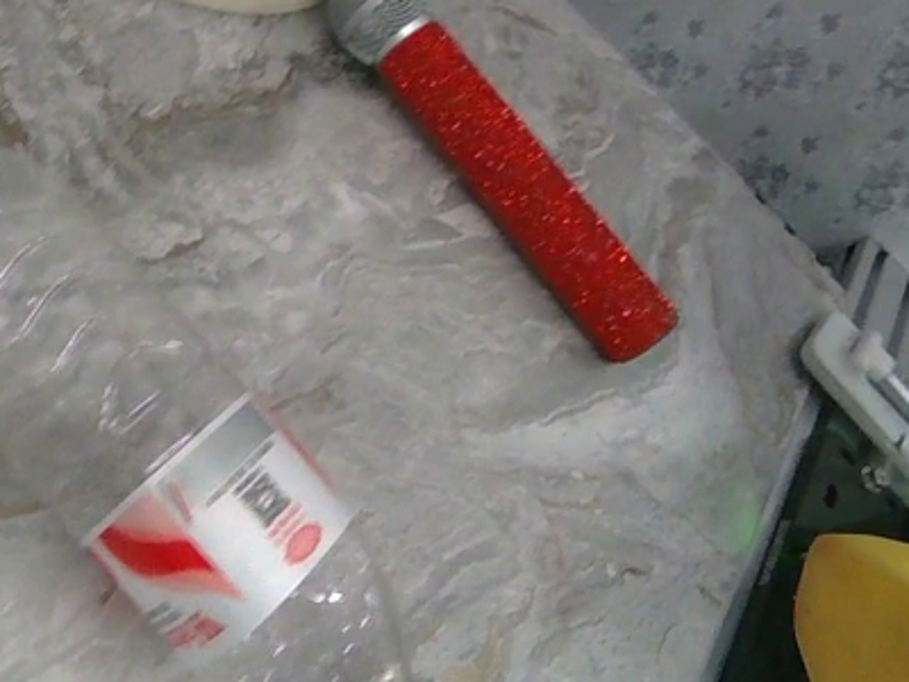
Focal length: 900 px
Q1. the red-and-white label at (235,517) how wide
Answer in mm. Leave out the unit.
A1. 61

